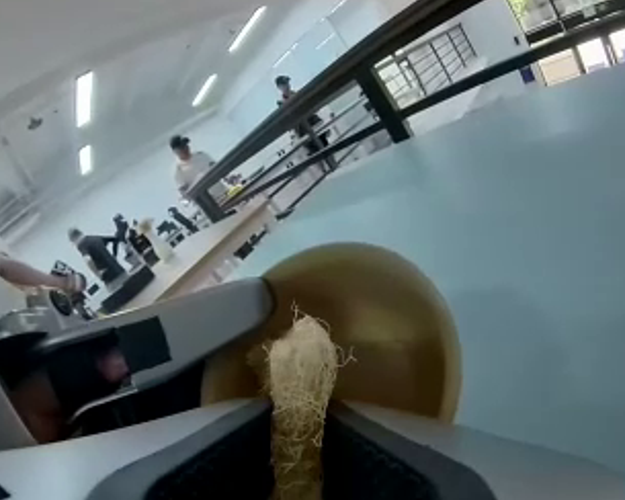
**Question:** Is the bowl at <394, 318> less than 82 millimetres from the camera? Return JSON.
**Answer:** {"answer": false}

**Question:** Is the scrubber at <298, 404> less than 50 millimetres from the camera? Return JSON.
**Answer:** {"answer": false}

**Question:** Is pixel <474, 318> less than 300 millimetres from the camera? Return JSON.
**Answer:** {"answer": true}

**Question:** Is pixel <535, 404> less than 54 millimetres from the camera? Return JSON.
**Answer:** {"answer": false}

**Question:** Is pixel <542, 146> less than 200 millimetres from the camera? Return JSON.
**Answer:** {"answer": false}

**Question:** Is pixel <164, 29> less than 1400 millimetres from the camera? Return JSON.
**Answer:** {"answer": false}

